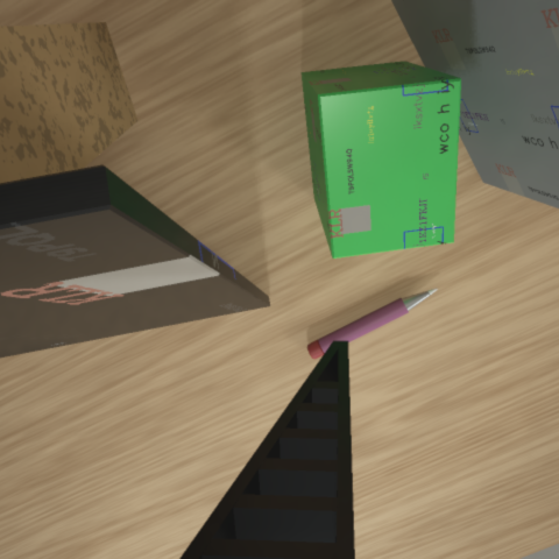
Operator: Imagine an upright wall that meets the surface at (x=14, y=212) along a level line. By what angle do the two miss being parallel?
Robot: 54°
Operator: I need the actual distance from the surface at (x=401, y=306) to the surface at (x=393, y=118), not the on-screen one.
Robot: 0.145 meters
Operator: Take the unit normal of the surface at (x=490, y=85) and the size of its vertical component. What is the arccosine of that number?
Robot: 80°
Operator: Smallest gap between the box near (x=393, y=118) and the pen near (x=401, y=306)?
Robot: 0.068 meters
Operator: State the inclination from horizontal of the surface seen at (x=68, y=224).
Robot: 54°
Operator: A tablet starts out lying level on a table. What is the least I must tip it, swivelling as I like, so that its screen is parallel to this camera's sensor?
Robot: 28°
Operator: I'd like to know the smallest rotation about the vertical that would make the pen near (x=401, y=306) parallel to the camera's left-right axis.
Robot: 30°
